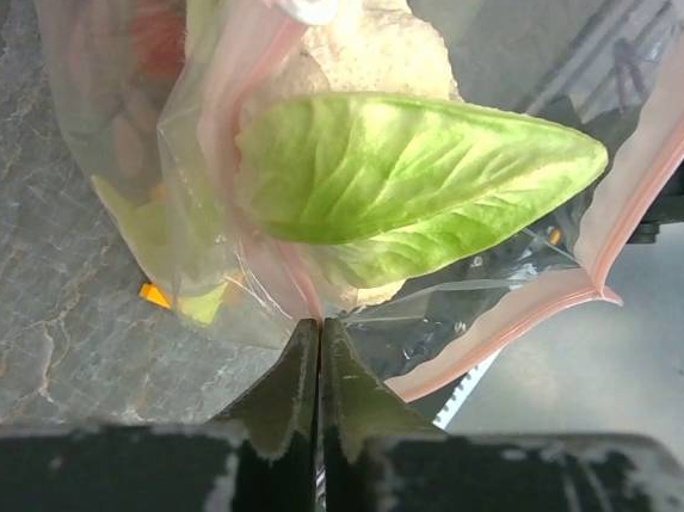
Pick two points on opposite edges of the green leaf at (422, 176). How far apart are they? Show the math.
Actual span ≈ 4.0 cm
Edge pixels: (422, 99), (422, 273)
Apparent span = 273 - 99 = 174 px
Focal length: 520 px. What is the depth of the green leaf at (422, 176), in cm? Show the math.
Depth = focal length × actual span / apparent span = 520 × 4.0 / 174 = 12.0 cm
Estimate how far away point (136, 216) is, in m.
0.302
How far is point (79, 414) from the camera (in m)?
0.294
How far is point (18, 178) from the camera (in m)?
0.278
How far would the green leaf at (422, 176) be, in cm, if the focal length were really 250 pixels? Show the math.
Depth = focal length × actual span / apparent span = 250 × 4.0 / 174 = 5.7 cm
